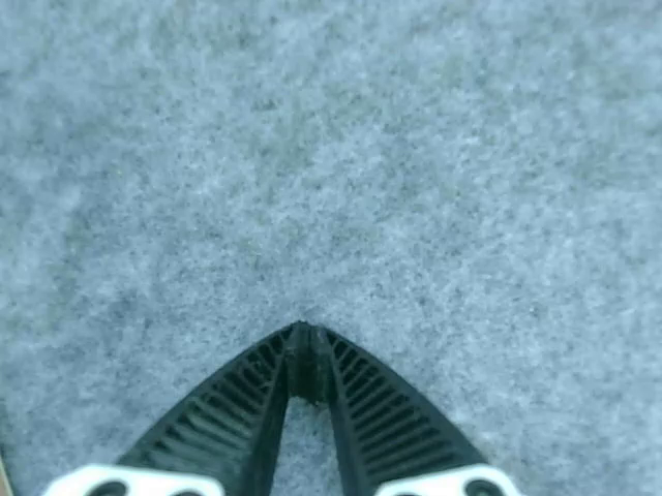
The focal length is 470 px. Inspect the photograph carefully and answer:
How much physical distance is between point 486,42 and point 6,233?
0.131 meters

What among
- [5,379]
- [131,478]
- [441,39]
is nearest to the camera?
[131,478]

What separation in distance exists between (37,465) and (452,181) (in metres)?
0.136

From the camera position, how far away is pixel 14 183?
0.124 metres

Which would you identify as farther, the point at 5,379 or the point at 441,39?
the point at 5,379

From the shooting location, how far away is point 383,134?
4.42 inches

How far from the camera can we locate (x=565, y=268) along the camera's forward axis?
0.111m

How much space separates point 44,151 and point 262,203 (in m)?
0.059

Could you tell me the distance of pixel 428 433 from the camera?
8.9 cm

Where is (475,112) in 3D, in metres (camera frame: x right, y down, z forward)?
(0.031, -0.032, 0.109)

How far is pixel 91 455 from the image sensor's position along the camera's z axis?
0.127 m

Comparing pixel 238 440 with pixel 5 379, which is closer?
pixel 238 440

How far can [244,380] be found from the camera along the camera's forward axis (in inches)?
3.85

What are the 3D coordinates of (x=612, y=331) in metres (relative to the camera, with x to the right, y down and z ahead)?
(0.064, 0.020, 0.110)

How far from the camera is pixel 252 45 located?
4.49 inches

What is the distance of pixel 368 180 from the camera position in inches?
4.48

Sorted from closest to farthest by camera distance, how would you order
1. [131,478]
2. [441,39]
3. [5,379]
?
[131,478] < [441,39] < [5,379]

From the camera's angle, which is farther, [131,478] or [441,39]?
[441,39]

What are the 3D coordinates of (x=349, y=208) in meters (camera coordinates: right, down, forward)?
(0.002, -0.010, 0.115)

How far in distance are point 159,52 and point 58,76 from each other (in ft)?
0.092

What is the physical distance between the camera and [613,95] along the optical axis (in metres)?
0.106

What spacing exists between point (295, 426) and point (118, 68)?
102mm

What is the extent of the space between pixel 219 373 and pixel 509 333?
0.068 m
